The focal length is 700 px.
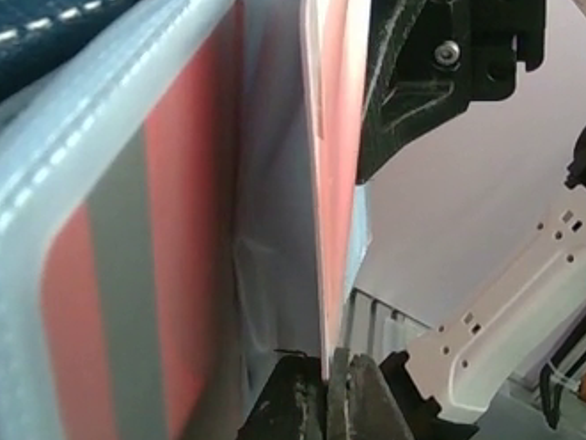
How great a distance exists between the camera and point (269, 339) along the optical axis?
0.112m

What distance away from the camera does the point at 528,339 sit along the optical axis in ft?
1.654

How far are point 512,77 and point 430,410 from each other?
1.213 ft

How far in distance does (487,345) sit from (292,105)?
449 millimetres

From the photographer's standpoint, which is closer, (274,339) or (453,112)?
(274,339)

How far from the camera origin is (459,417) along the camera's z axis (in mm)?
529

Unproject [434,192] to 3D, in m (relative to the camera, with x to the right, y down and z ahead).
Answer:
(0.169, -0.033, 0.825)

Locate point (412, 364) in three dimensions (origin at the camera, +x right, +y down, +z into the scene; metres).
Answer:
(0.094, 0.112, 0.553)

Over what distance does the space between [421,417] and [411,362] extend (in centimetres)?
4.3

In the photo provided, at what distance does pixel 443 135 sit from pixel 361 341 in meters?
0.255

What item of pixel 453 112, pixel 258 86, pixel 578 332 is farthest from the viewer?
pixel 578 332

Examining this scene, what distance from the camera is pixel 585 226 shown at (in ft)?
1.536

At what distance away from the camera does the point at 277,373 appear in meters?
0.085

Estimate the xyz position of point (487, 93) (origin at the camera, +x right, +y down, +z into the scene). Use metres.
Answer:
(0.060, -0.039, 0.211)

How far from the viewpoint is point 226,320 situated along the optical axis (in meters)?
0.110

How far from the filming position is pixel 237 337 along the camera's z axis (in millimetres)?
116

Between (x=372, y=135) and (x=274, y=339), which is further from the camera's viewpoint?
(x=372, y=135)

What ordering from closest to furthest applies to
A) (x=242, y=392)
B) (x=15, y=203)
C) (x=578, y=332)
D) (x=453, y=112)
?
(x=15, y=203), (x=242, y=392), (x=453, y=112), (x=578, y=332)

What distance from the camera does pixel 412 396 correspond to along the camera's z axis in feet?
1.779

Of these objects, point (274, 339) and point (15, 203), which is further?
point (274, 339)

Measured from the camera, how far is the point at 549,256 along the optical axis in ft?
1.592

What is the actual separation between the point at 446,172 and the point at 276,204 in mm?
734
